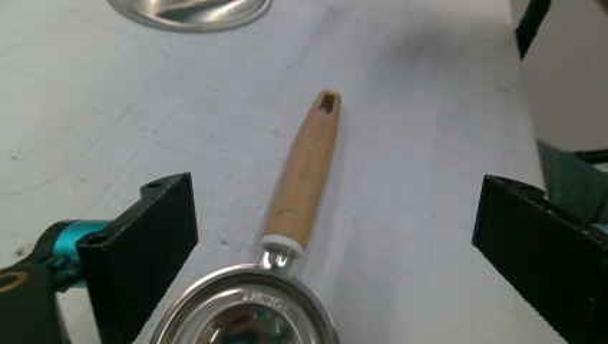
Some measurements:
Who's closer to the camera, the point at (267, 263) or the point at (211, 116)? point at (267, 263)
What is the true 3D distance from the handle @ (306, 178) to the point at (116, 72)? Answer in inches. 6.3
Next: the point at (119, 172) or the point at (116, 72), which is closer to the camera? point at (119, 172)
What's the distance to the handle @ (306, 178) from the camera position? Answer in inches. 6.6
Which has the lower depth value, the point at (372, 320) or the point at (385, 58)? point at (372, 320)
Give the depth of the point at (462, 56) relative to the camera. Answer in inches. 11.6
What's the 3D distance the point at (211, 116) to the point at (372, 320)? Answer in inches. 6.0
